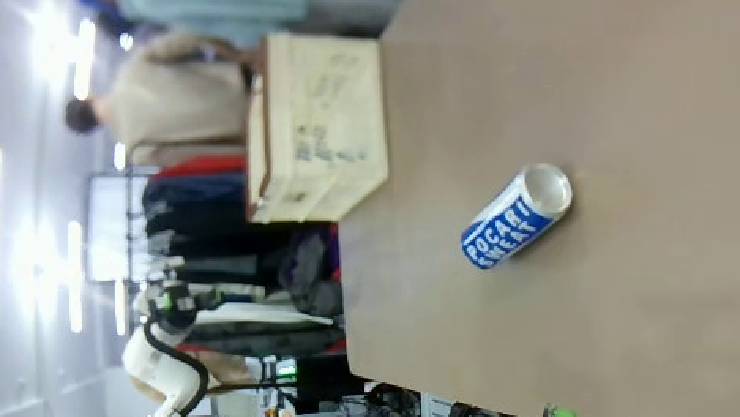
Q: How much is the width of the can?
[A] 51 mm
[B] 78 mm
A: A
